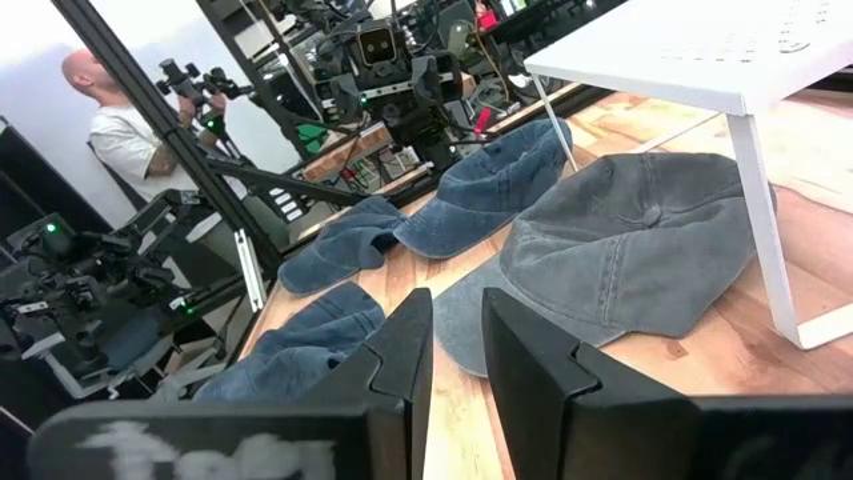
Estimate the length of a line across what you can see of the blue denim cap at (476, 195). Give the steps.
Real size ≈ 22.1 cm
Endpoints: (404, 244), (558, 142)
Apparent size = √((558 - 404)² + (244 - 142)²) = 185 px
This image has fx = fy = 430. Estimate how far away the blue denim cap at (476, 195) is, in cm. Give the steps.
Distance from the camera = focal length × real size / apparent size = 430 × 22.1 / 185 = 51.4 cm
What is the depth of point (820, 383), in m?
0.214
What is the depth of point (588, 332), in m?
0.300
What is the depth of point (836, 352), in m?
0.221
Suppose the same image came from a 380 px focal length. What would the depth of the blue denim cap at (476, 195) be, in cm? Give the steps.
Distance from the camera = focal length × real size / apparent size = 380 × 22.1 / 185 = 45.4 cm
